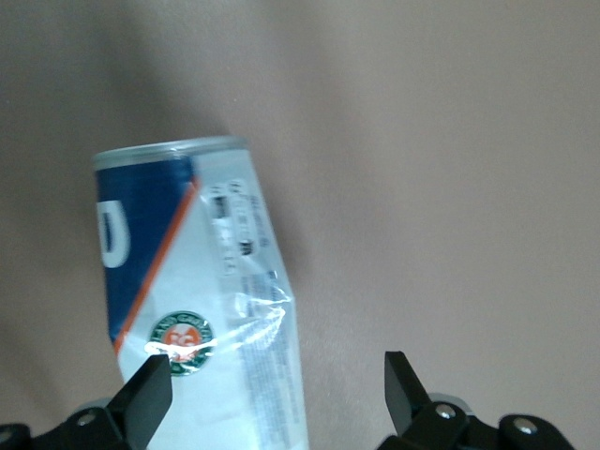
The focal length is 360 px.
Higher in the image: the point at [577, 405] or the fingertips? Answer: the fingertips
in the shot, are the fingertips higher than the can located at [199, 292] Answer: no
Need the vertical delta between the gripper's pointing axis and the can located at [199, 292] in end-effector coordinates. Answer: 2.8 centimetres up
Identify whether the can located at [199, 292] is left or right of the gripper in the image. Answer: left
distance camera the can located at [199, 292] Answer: about 16.7 centimetres
